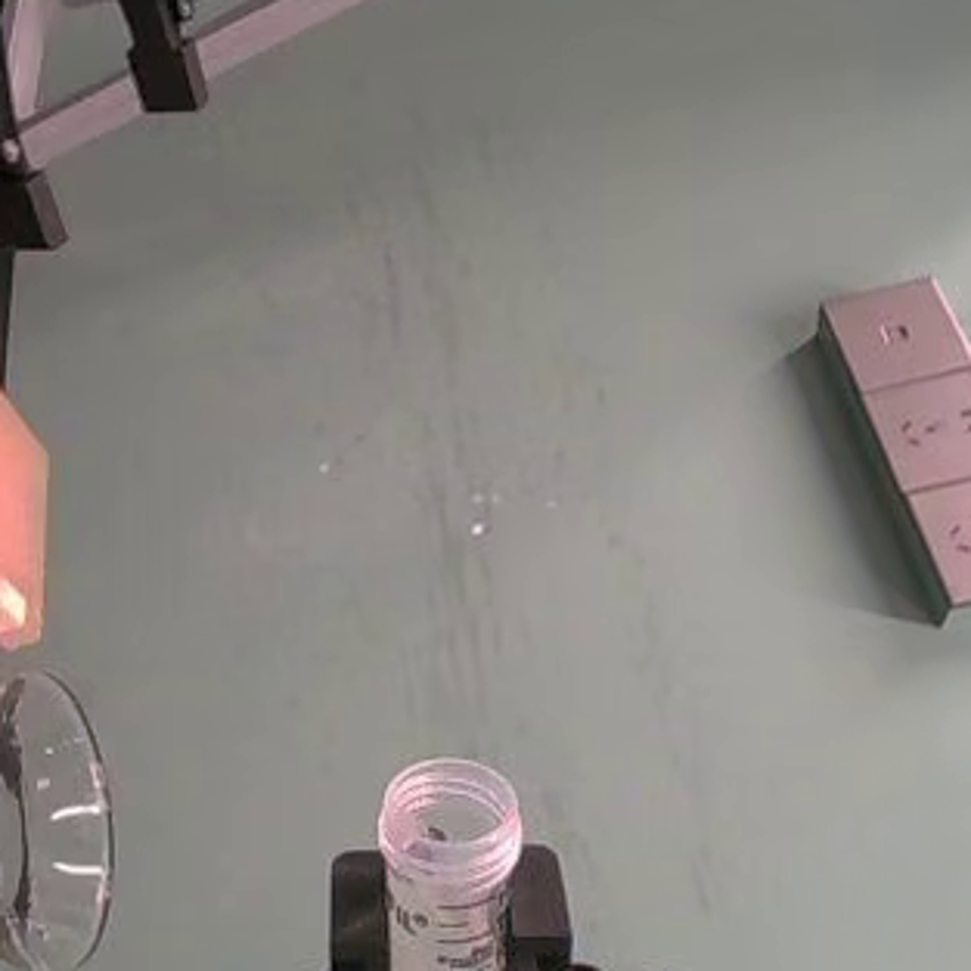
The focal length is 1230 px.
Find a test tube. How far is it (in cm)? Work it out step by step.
Location: (445, 935)
Edges: (389, 946), (504, 946)
Span in pixels = 504 - 389 = 115 px
Actual span: about 1.4 cm
Depth = focal length * actual span / span in pixels = 1230 * 1.4 / 115 = 15.0 cm
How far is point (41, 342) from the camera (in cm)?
104.5
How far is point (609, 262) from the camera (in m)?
0.98
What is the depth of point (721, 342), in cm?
92.4
